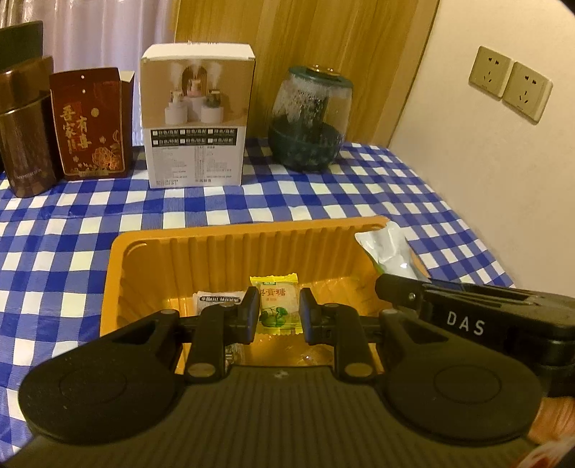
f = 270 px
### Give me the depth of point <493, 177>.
37.4 cm

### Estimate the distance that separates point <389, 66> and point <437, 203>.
30.9 cm

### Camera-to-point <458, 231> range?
41.8 cm

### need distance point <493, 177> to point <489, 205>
5.4 cm

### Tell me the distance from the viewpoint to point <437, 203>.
47.4 cm

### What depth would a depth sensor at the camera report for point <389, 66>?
46.6 cm

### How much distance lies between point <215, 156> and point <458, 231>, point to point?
43.5 cm

